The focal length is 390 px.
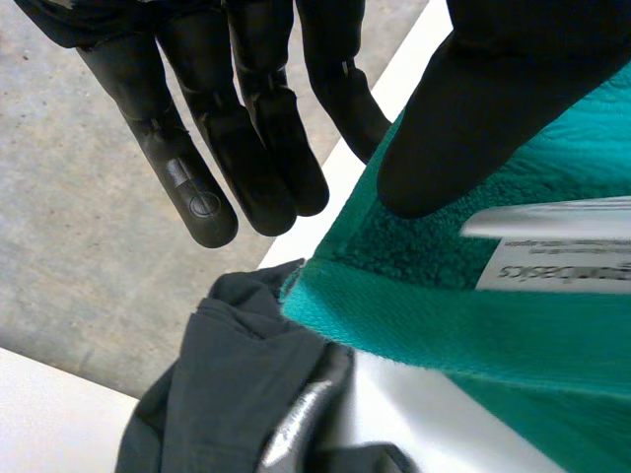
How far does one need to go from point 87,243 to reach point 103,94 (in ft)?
0.629

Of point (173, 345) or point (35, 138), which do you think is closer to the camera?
point (35, 138)

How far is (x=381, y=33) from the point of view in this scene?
0.586 meters

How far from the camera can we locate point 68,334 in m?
0.514

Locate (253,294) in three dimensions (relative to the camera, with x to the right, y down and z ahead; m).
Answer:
(-0.062, 0.054, 0.385)

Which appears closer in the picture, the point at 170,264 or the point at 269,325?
the point at 269,325

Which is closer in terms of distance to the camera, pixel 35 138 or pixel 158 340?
pixel 35 138

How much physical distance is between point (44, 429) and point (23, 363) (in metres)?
0.092

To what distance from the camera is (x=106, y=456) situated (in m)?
0.459

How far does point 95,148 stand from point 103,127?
0.028m

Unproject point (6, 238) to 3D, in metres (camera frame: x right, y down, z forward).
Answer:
(-0.382, -0.001, 0.472)

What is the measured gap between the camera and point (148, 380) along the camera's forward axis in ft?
1.836

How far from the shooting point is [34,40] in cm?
44.7

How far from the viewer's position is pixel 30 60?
44.9 centimetres

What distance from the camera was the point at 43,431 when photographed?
1.438ft

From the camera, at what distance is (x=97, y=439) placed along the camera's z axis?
467 mm

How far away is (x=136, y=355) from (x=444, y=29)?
60.3 centimetres
